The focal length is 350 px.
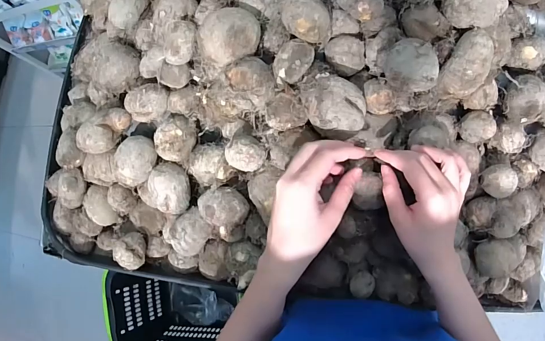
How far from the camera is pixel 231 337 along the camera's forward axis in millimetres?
340

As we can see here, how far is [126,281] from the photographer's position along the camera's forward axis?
3.782 feet

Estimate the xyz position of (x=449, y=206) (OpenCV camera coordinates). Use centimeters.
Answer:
(16.1, 3.0, 28.9)

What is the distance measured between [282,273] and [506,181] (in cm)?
26.7

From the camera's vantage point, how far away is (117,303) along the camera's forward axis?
1101mm

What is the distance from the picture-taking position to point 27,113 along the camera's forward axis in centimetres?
176.0

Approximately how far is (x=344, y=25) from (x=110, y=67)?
11.56 inches

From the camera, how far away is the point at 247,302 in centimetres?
33.4

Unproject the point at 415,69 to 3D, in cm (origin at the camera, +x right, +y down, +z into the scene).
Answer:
(13.5, -10.1, 30.8)

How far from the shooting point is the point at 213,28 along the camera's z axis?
1.082 ft

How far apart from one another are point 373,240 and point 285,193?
18.5 centimetres

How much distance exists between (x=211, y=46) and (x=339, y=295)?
34.6 cm

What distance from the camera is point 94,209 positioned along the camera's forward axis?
1.519 feet

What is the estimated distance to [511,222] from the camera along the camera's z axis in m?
0.331

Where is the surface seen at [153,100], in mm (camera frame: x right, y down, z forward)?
(-144, -87, 404)

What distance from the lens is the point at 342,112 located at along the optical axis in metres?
0.318

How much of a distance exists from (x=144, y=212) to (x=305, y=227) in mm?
274
